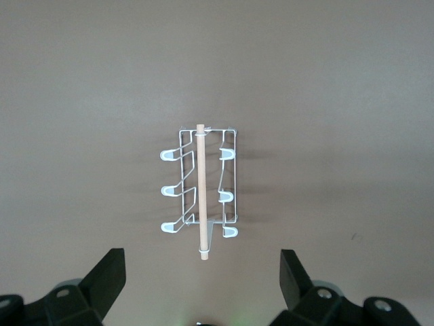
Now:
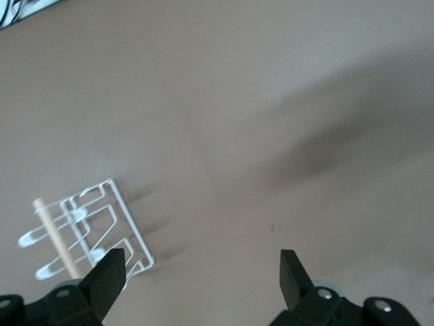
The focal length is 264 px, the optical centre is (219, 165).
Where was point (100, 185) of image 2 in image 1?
[223, 131]
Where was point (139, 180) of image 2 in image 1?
[259, 141]
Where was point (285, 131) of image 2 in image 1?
[410, 156]
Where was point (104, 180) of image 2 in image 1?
[227, 127]
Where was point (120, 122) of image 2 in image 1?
[267, 80]
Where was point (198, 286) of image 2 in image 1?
[263, 258]
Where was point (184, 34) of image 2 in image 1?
[367, 23]
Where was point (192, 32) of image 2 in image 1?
[376, 24]
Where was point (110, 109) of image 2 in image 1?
[264, 63]
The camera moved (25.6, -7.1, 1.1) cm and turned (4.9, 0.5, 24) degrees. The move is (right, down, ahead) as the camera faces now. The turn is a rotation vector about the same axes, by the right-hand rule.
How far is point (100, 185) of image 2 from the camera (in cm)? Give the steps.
Same point in image 1: (223, 131)
Lens distortion: small
Without the rotation = (223, 131) rotated by (-4.9, -0.5, -24) degrees = (211, 155)
Parallax in x = 211 − 100 = 111 px
Pixels from centre = 211 − 219 = -8 px
Depth = (focal length × move right − pixels from centre × move ahead) ÷ parallax = (264 × 25.6 − (-8) × 1.1) ÷ 111 = (6758.4 − (-8.8)) ÷ 111 = 6767.2 ÷ 111 = 61.0 cm
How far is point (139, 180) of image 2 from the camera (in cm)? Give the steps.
Same point in image 1: (259, 141)
Lens distortion: small
Without the rotation = (259, 141) rotated by (-4.9, -0.5, -24) degrees = (248, 149)
Parallax in x = 248 − 139 = 109 px
Pixels from centre = 248 − 219 = 29 px
Depth = (focal length × move right − pixels from centre × move ahead) ÷ parallax = (264 × 25.6 − 29 × 1.1) ÷ 109 = (6758.4 − 31.9) ÷ 109 = 6726.5 ÷ 109 = 61.7 cm
